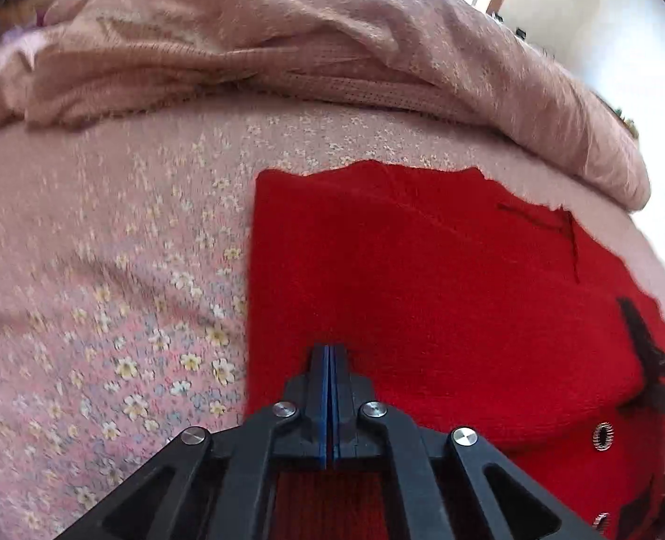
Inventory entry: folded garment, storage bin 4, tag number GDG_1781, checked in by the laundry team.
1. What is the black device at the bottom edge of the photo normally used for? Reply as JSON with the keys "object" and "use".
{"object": "gripper", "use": "grasping and holding things"}
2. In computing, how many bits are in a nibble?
Four bits
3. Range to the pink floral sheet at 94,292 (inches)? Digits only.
4.6
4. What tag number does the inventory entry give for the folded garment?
The tag number given for the folded garment is GDG_1781.
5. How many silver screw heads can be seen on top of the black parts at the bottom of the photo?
Four
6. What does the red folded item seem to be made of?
Soft knitted or fleecy fabric
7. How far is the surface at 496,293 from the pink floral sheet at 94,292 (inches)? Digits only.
8.8
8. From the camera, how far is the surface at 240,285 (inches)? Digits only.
5.5
